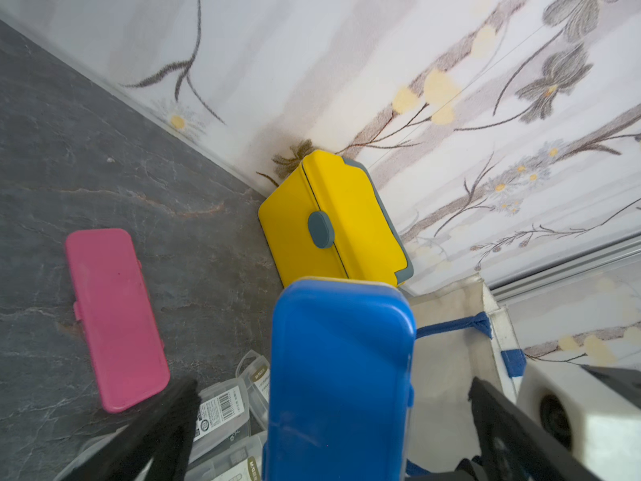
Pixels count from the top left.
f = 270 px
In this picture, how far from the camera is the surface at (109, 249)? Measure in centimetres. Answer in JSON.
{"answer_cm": 27.1}
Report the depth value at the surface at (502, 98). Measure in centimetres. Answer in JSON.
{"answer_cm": 39.7}
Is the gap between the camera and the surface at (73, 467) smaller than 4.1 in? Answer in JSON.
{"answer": false}
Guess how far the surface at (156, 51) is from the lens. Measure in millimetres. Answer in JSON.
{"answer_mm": 358}
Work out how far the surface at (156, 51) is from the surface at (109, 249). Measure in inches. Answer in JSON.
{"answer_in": 10.0}
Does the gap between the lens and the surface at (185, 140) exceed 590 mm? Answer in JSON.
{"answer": false}
